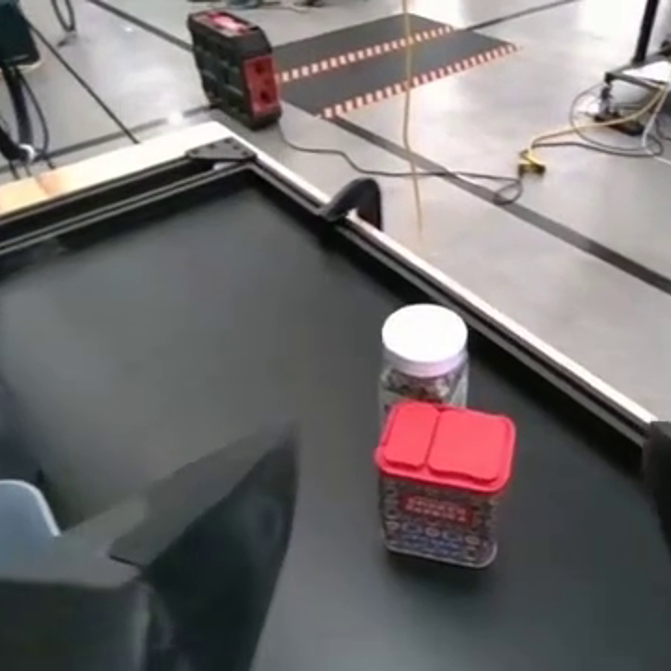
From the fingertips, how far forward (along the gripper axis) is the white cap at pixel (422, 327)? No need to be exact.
214 mm
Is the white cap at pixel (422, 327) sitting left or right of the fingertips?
left
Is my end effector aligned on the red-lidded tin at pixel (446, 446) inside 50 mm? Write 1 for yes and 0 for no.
0
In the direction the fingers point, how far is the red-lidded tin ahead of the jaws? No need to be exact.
176 mm
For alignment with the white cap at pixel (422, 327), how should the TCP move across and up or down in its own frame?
left: 14 mm, down: 53 mm
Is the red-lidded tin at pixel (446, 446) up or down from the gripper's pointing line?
down
